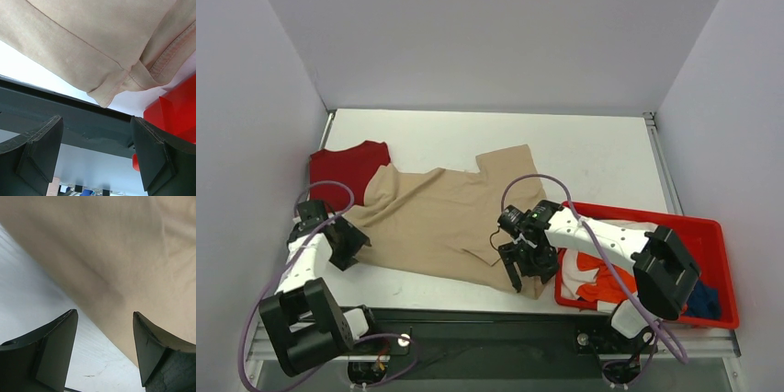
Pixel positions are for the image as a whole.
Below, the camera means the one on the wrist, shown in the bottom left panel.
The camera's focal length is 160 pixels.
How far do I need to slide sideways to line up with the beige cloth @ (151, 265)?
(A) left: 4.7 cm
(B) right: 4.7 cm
(B)
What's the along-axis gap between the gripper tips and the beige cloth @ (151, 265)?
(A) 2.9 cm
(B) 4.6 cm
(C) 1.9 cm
(B)
